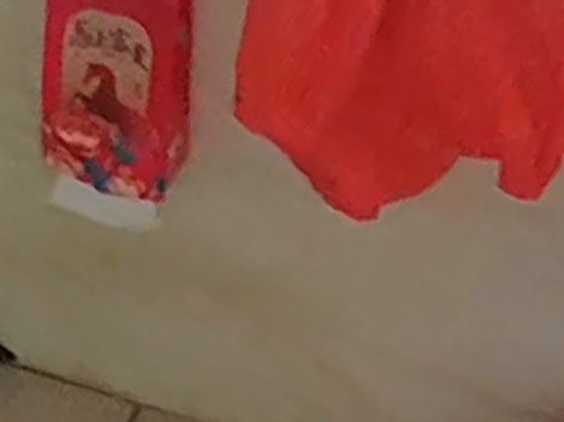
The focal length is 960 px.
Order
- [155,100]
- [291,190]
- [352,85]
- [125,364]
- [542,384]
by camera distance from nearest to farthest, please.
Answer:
[352,85], [155,100], [291,190], [542,384], [125,364]

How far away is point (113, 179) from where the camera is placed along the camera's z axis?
102.3cm

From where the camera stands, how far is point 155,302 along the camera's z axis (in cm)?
137.6

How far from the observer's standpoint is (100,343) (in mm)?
1486

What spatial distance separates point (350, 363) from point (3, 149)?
552 mm

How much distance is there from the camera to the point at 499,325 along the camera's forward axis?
1184mm

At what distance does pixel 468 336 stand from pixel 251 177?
34.4 centimetres

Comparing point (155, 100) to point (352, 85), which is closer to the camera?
point (352, 85)

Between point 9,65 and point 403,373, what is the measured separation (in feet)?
2.166

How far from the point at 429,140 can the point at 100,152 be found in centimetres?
34.5

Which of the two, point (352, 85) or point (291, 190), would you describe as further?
point (291, 190)

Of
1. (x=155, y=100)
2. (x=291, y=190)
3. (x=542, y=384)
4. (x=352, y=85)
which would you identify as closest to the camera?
(x=352, y=85)

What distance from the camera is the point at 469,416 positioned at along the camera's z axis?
135.1cm

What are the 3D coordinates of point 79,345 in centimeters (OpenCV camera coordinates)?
(-31.7, 21.1, 150.3)

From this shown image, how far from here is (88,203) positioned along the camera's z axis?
1067mm

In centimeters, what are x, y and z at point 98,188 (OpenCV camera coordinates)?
(-20.0, -2.5, 103.5)

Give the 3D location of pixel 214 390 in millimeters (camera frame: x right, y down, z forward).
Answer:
(-104, 275, 1496)

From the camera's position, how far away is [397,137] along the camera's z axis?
2.961 feet

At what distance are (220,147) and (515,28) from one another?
38.3 cm

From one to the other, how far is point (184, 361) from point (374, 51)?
76.4 centimetres

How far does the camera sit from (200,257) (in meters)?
1.278

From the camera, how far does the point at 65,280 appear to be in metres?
1.393

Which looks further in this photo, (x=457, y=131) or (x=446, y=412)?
(x=446, y=412)
